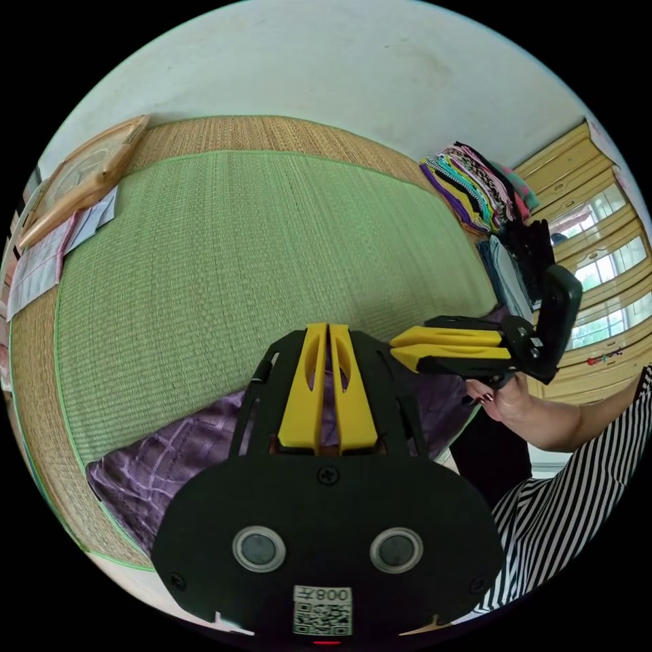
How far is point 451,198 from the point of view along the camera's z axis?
568 mm

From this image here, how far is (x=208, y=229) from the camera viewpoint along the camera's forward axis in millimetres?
203

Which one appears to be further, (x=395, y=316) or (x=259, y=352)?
(x=395, y=316)

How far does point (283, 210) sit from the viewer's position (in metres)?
0.256

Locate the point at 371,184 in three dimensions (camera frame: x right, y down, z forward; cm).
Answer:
(9.8, -35.6, 37.6)

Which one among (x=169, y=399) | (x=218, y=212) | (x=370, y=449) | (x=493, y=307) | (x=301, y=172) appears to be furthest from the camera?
(x=493, y=307)

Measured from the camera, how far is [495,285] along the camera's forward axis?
0.579 m

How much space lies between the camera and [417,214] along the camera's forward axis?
43.1cm

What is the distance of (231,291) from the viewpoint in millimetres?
201

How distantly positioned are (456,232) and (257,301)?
699mm

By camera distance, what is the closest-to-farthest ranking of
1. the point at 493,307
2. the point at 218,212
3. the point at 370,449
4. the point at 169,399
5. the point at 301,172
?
1. the point at 370,449
2. the point at 169,399
3. the point at 218,212
4. the point at 301,172
5. the point at 493,307

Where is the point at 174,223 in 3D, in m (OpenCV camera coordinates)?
(-0.213, -0.148, 0.184)

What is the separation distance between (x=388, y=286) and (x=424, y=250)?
0.183 m

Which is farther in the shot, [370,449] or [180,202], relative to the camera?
[180,202]

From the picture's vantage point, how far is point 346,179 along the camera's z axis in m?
0.340

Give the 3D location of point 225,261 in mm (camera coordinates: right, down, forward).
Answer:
(-129, -87, 205)

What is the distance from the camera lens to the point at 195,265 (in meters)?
0.188

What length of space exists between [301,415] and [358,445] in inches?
0.98

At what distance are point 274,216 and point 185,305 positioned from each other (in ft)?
0.582

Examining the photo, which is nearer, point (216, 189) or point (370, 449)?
point (370, 449)

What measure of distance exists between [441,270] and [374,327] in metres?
0.280

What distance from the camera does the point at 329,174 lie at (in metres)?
0.322
